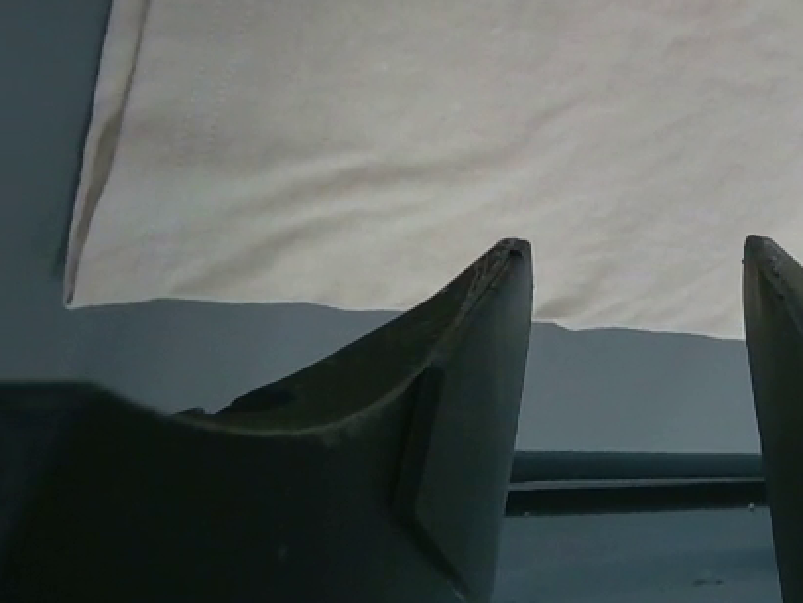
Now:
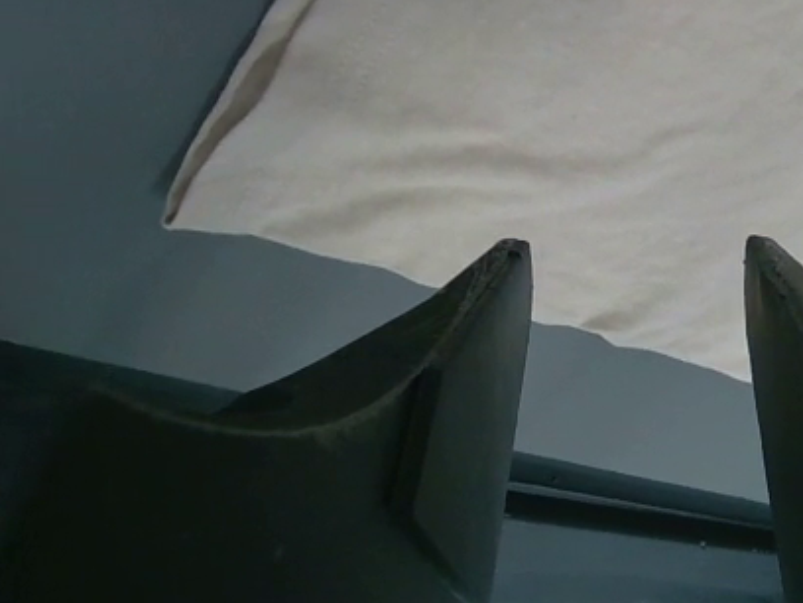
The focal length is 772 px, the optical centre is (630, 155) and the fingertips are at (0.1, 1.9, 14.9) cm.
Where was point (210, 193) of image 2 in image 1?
[102, 268]
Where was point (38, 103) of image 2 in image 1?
out of view
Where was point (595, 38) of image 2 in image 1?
[433, 39]
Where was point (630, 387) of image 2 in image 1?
[609, 367]
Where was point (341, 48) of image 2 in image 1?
[178, 106]
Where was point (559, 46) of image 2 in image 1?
[399, 54]
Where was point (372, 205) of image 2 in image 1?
[271, 246]
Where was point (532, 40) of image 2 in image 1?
[368, 55]
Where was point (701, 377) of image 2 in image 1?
[680, 344]
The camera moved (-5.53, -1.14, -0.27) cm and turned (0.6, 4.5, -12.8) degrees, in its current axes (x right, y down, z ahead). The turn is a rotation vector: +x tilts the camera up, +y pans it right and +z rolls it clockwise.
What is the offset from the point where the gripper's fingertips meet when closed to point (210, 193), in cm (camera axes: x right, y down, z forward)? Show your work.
Same point in image 1: (102, 268)
Lens distortion: small
With the camera's turn undone = (102, 268) rotated by (-0.6, -4.5, 12.8) degrees = (-6, 149)
Disparity in x = -6 − 210 = -216 px
Pixels from centre = -6 − 630 = -636 px
Depth = (focal length × move right − pixels from centre × move ahead) ÷ disparity = (772 × (-5.53) − (-636) × (-0.27)) ÷ (-216) = (-4269.16 − 171.72) ÷ (-216) = -4440.88 ÷ (-216) = 20.6 cm
Right of the camera = (x − centre x) × depth ÷ focal length = (210 − 630) × 20.6 ÷ 772 = -11.2 cm
Down from the camera = (y − centre y) × depth ÷ focal length = (193 − 155) × 20.6 ÷ 772 = 1.0 cm
Offset = (right, down, depth) − fingertips = (-11.2, 1.0, 20.6) − (0.1, 1.9, 14.9) = (-11.3, -0.9, 5.7) cm
Is that point where the fingertips would close? no
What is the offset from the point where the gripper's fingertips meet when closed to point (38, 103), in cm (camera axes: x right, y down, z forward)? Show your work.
Same point in image 1: out of view, so can't triangulate
Depth ≈ 17.7 cm
Right of the camera ≈ -13.8 cm
Down from the camera ≈ -1.2 cm
Offset = (right, down, depth) − fingertips = (-13.8, -1.2, 17.7) − (0.1, 1.9, 14.9) = (-13.9, -3.1, 2.8) cm
Is that point where the fingertips would close? no
